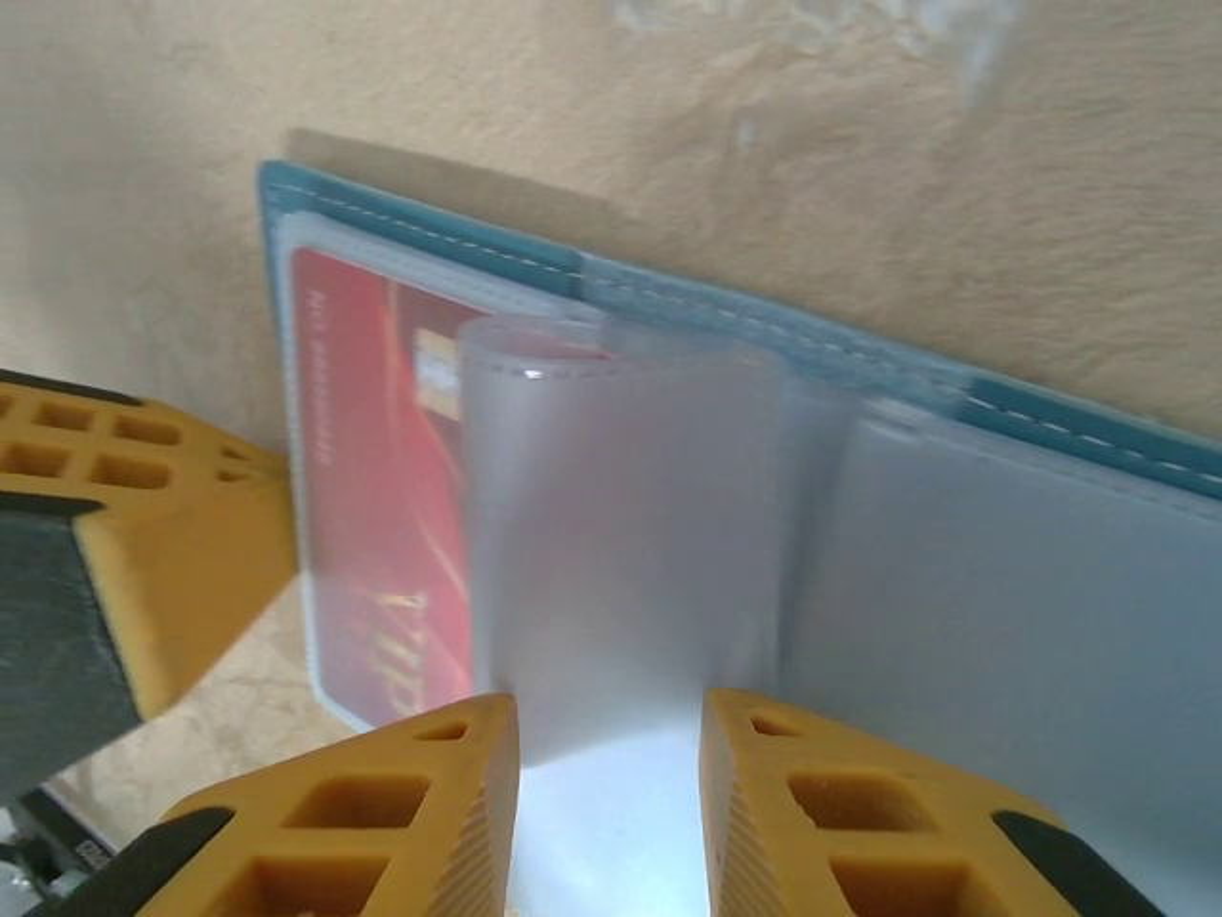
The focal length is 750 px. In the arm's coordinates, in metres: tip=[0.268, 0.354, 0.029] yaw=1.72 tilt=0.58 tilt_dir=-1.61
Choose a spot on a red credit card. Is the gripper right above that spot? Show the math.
Red credit card: pixel (379, 463)
Where the gripper would land: (634, 701)
Offset right in the image ≈ -0.044 m
Offset up in the image ≈ 0.025 m
Image right, in the arm's axes = (cos(yaw), sin(yaw)) = (cos(1.72), sin(1.72)) = (-0.149, 0.989)
Image up, in the arm's axes = (-sin(yaw), cos(yaw)) = (-0.989, -0.149)
Move = offset right × image right + offset up × image up = -0.044 × (-0.149, 0.989) + 0.025 × (-0.989, -0.149) = (-0.018, -0.047) m
Target = tip + move = (0.268, 0.354) + (-0.018, -0.047) = (0.250, 0.307) m
Distance to move = √((-0.018)² + (-0.047)²) = 0.050 m
Lined up (within 0.02 m)? 0.050 ≥ 0.02, so no
